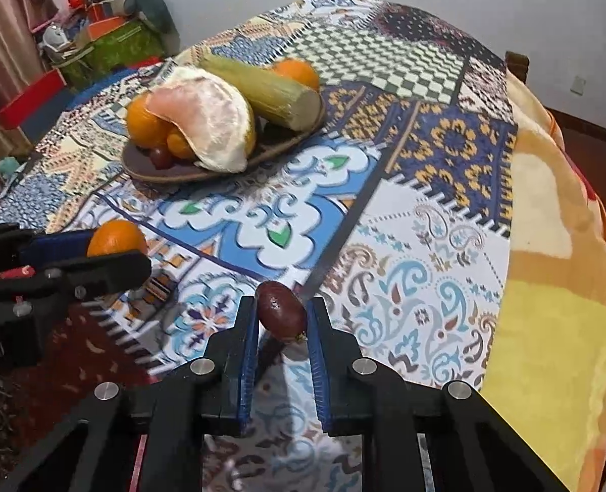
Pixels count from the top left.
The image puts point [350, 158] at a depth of 21.3 cm.
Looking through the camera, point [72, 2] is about 105.8 cm away.
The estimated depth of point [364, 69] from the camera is 32.9 cm.
